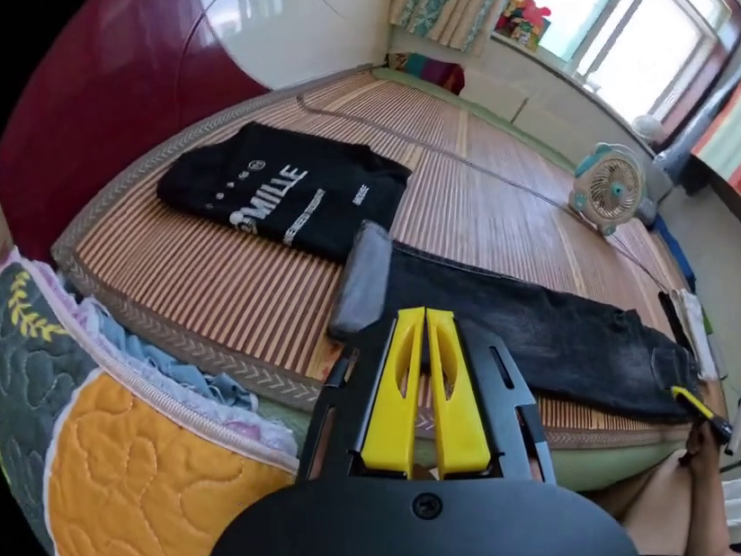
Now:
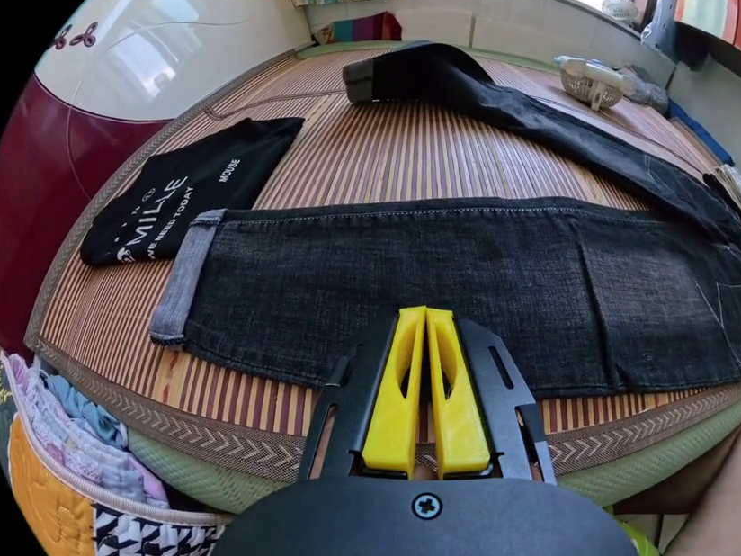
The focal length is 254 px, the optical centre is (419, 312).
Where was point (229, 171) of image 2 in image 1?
[362, 196]
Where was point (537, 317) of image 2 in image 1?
[548, 368]
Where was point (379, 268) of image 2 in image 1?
[480, 323]
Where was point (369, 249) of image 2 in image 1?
[475, 310]
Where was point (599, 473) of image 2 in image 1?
[567, 455]
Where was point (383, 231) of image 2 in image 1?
[482, 300]
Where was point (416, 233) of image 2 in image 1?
[498, 307]
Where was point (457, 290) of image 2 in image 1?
[516, 346]
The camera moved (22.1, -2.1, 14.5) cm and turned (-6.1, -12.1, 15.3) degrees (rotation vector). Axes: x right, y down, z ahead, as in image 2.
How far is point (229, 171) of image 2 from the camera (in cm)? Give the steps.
In image 1: (362, 196)
Lens distortion: too large to triangulate
Estimated depth: about 30.6 cm
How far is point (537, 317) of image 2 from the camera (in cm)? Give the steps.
In image 1: (548, 368)
Lens distortion: too large to triangulate
Estimated depth: about 22.2 cm
